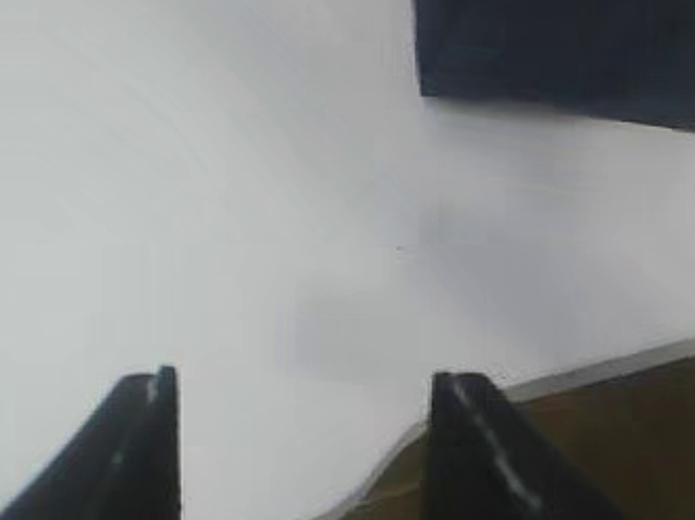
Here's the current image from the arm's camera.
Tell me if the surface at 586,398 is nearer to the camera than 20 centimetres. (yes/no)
no
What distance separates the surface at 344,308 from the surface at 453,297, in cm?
approx 4.0 centimetres
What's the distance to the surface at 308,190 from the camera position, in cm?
The surface at 308,190 sits about 39.8 centimetres away.
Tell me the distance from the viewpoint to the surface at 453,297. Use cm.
37.9 centimetres, roughly.
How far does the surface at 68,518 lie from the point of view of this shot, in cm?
Roughly 8.5 centimetres from the viewpoint.
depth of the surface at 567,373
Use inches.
The surface at 567,373 sits about 14.5 inches away.
